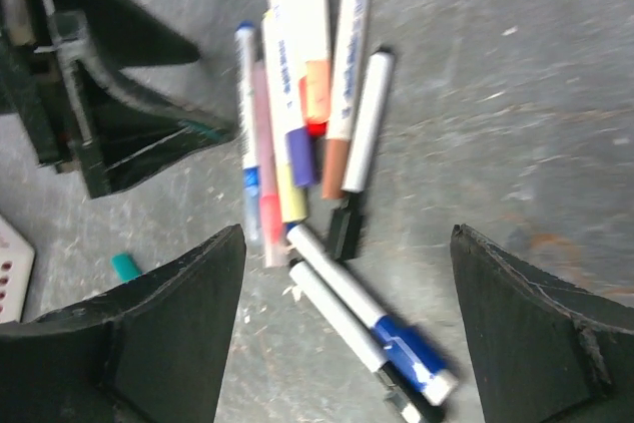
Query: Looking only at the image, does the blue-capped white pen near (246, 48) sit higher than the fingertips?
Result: yes
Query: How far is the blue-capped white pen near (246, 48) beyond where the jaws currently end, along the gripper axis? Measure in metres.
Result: 0.147 m
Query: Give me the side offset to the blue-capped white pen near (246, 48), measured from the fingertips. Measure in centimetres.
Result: left 6.2 cm
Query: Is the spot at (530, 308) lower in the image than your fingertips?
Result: yes
